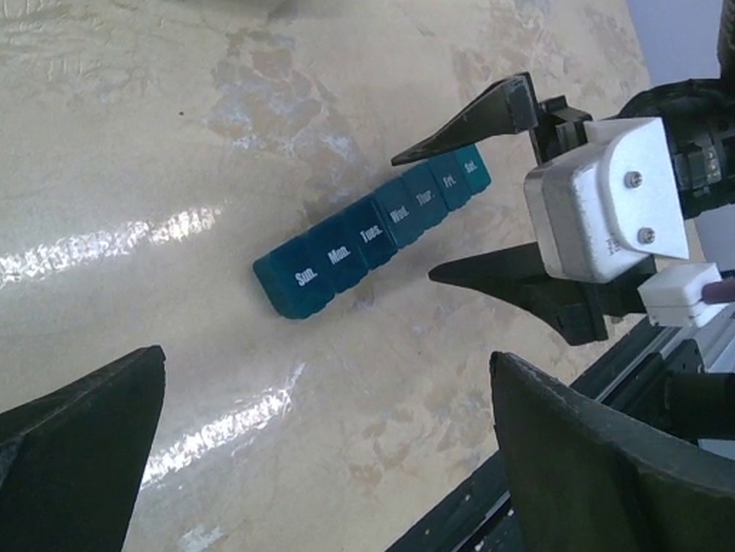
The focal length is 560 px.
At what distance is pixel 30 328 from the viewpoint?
231mm

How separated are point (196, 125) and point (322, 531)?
0.231 m

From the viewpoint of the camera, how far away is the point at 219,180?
0.298 metres

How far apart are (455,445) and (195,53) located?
294 millimetres

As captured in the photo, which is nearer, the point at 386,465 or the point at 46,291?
the point at 46,291

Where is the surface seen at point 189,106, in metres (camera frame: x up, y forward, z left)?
(0.091, 0.294, 0.095)

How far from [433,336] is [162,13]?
25.7 centimetres

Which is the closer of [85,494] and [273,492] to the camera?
[85,494]

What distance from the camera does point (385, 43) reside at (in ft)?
1.306

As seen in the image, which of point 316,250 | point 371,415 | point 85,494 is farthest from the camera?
point 371,415

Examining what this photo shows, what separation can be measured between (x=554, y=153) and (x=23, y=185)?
24.5cm

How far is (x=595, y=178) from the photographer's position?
0.587ft

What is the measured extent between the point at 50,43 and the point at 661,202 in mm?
269

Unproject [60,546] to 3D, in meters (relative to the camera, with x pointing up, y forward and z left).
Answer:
(-0.046, 0.094, 0.053)

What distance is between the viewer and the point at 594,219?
181mm

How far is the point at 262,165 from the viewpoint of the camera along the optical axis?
12.50 inches

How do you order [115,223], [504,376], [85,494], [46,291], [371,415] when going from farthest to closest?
1. [371,415]
2. [115,223]
3. [46,291]
4. [504,376]
5. [85,494]

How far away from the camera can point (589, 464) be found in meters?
0.087

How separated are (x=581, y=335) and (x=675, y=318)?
0.233 feet

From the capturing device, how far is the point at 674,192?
0.191 meters

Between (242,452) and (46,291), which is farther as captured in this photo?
(242,452)

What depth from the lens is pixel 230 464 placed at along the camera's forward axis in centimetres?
27.9

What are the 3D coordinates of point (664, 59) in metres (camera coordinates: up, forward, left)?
(0.281, 0.719, -0.385)
